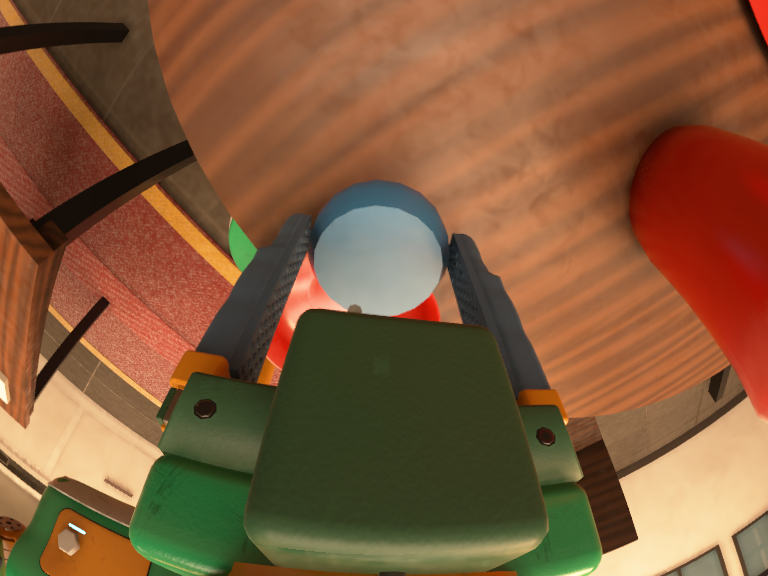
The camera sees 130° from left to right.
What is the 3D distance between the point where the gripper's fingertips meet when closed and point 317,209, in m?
0.136

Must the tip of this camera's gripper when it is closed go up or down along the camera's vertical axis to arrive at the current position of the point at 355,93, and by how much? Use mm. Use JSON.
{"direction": "up", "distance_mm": 123}

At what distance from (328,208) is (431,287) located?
0.201ft

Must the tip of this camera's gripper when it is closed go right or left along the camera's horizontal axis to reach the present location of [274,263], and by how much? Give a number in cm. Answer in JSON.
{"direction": "left", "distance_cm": 3.8}

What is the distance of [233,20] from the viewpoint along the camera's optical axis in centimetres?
18.8

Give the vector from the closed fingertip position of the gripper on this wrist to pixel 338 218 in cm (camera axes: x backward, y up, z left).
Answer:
(2.4, 0.5, 1.8)

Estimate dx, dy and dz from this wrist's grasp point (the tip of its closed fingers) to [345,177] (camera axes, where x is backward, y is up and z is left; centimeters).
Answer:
(-10.0, 6.6, 3.0)

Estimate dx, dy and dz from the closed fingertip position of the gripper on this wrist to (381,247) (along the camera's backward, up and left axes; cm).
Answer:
(1.6, -0.7, -0.1)

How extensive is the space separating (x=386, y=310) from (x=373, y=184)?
0.062 m

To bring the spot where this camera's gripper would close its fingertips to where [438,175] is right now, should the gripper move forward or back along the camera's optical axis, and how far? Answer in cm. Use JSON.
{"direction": "forward", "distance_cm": 9.8}

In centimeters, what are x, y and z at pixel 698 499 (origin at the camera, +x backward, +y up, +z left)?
(-171.5, -195.6, -290.8)

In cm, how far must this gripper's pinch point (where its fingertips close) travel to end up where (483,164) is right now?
14.5

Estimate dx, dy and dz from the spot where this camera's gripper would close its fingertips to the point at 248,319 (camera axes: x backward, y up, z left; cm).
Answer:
(7.4, -3.4, 3.7)

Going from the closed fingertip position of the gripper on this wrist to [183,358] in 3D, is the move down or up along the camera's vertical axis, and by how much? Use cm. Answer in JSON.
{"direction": "down", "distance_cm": 4.2}

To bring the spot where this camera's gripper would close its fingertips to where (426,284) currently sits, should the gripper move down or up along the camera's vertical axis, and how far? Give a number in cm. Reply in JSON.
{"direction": "down", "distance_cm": 2.3}

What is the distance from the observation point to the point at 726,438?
72.82 inches

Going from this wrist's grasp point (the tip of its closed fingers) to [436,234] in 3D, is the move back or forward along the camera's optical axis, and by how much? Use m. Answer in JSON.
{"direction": "back", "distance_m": 0.019}

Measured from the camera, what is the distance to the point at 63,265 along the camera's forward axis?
1201mm

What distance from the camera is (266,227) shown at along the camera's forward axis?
0.959 feet

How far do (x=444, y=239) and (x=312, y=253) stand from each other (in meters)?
0.062
